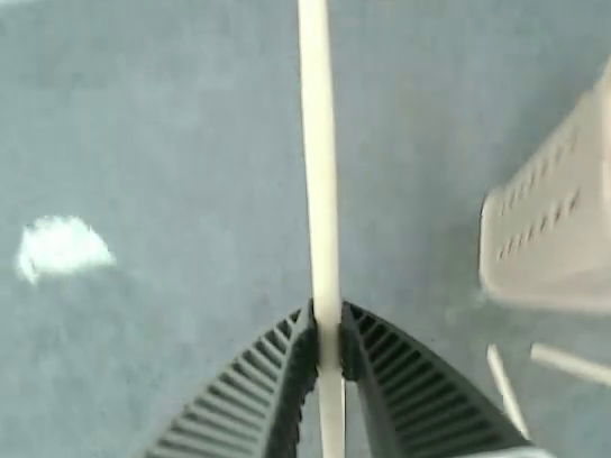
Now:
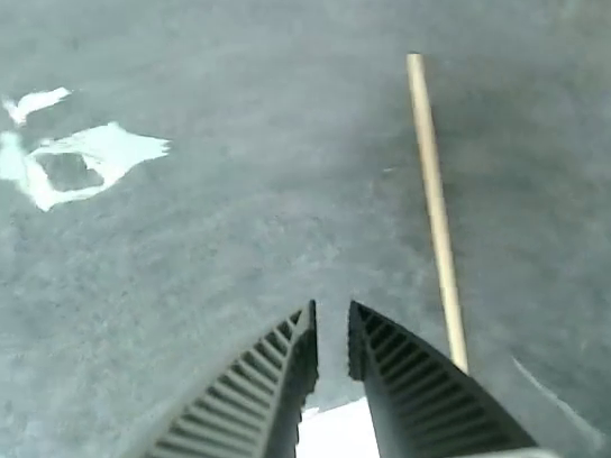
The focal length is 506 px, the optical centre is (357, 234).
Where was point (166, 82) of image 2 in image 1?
[159, 337]
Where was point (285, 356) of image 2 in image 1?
on the gripper
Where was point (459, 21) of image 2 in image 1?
hidden
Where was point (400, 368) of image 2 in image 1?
on the gripper
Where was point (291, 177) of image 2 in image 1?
hidden
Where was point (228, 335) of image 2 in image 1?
out of view
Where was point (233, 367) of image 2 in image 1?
on the gripper
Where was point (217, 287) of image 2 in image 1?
out of view
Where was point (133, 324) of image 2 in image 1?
out of view
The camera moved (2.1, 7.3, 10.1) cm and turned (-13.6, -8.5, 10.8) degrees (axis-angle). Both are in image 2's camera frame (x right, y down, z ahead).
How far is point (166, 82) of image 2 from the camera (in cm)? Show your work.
In image 1: (159, 337)
Lens distortion: small
Without the rotation = (159, 337) rotated by (13.6, 8.5, -10.8) degrees = (255, 240)
Shift in y = 240 - 82 = 158 px
Pixels from centre = 240 - 234 = 6 px
Depth = (focal length * move down - pixels from centre * move ahead) / shift = (506 * 7.3 - 6 * 10.1) / 158 = (3693.8 - 60.6) / 158 = 3633.2 / 158 = 23.0 cm
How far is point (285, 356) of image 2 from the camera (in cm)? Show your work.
In image 1: it moves with the camera, so can't triangulate
Depth by eye ≈ 10.5 cm
